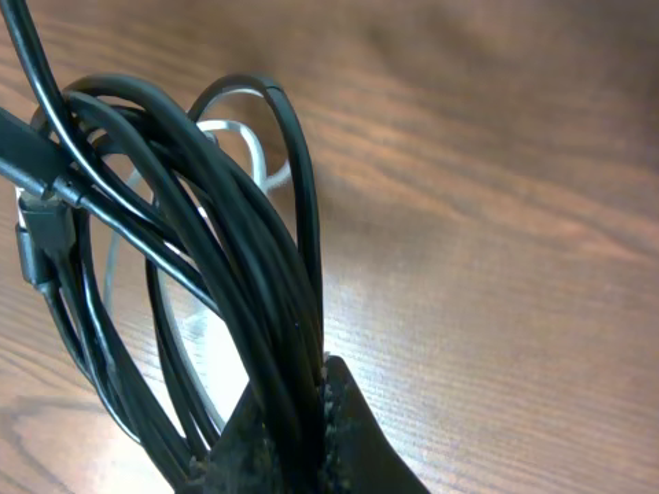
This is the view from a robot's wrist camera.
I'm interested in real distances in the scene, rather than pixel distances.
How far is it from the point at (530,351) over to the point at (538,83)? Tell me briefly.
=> Around 15.6 centimetres, point to point.
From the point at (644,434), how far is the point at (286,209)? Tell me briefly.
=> Roughly 24.3 centimetres in a straight line.
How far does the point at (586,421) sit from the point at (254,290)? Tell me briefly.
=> I'd say 26.3 centimetres.
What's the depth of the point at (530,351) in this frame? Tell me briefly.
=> Roughly 27.0 centimetres.
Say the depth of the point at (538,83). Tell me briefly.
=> Roughly 26.5 centimetres.
